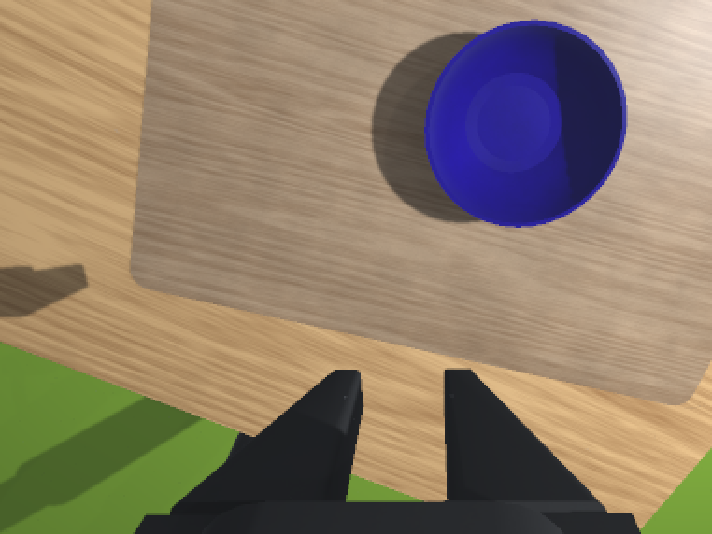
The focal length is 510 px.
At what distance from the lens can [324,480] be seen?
10.5cm

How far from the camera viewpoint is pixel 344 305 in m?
0.420

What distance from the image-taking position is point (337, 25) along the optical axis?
0.341m

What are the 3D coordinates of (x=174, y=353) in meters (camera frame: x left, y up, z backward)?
(0.149, -0.073, -0.453)

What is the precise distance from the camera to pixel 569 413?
1.446 ft

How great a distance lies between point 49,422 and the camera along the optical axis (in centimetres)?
128.1

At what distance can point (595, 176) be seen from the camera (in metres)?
0.324

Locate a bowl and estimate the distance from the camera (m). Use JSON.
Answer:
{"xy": [526, 124], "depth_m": 0.347}

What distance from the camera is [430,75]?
346 mm

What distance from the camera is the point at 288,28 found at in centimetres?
34.5
